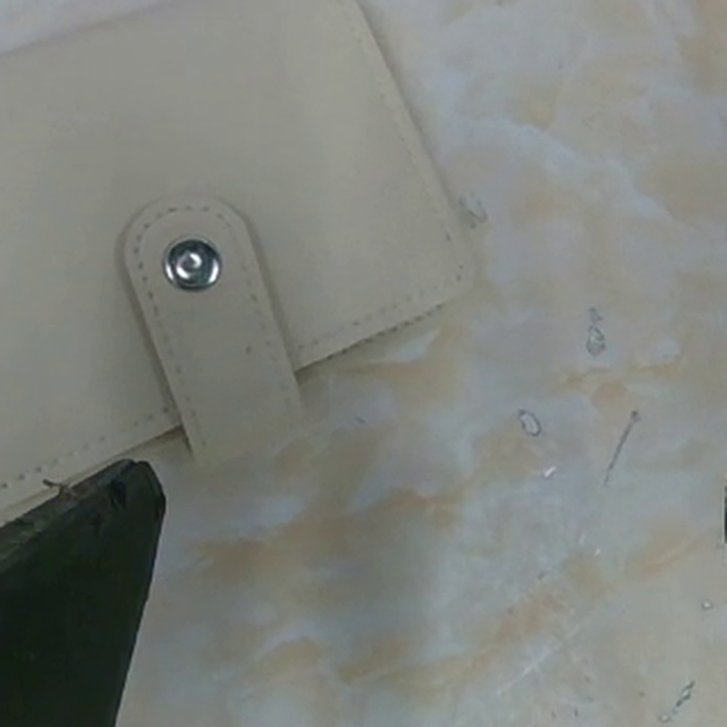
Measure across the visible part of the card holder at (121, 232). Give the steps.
Physical span: about 8.0 cm
Edges: (72, 36), (204, 459)
Span in the image = sqrt((204 - 72)^2 + (459 - 36)^2) = 443 px
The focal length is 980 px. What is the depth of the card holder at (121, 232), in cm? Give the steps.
Distance = focal length * physical span / span in the image = 980 * 8.0 / 443 = 17.7 cm
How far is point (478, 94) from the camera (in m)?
0.216
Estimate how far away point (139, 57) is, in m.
0.178
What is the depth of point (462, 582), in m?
0.201
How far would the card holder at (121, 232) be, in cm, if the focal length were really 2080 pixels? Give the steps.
Distance = focal length * physical span / span in the image = 2080 * 8.0 / 443 = 37.6 cm
